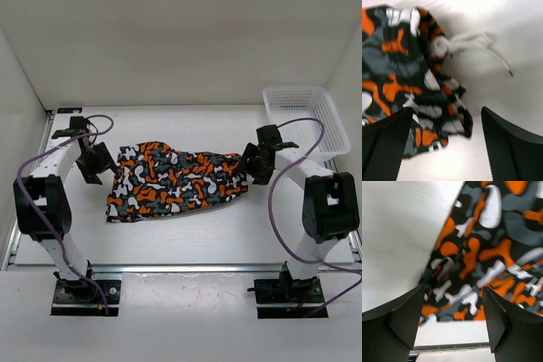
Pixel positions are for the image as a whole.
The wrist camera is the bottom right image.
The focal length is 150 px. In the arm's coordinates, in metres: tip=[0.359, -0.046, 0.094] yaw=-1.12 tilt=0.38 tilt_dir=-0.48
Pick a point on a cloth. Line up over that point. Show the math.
Cloth: at (506, 245)
Going straight down, the gripper lands at: (436, 250)
Gap right in the image ≈ 0.106 m
Gap up in the image ≈ -0.003 m
Image right, in the arm's axes = (cos(yaw), sin(yaw)) = (cos(-1.12), sin(-1.12)) = (0.436, -0.900)
Image up, in the arm's axes = (-sin(yaw), cos(yaw)) = (0.900, 0.436)
Move = gap right × image right + gap up × image up = 0.106 × (0.436, -0.900) + (-0.003) × (0.900, 0.436) = (0.044, -0.097) m
Target = tip + move = (0.359, -0.046) + (0.044, -0.097) = (0.403, -0.143) m
Distance to move = √(0.044² + (-0.097)²) = 0.107 m
Lined up before the move (within 0.02 m)? 0.107 ≥ 0.02, so no
